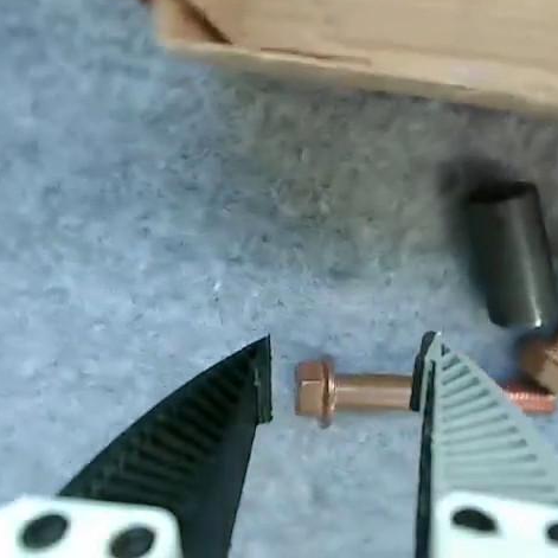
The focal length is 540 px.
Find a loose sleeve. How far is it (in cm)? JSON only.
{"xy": [507, 256], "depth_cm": 12.7}
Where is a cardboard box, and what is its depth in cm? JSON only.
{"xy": [451, 37], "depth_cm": 11.7}
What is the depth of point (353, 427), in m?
0.154
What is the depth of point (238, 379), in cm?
11.0
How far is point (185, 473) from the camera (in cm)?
8.7
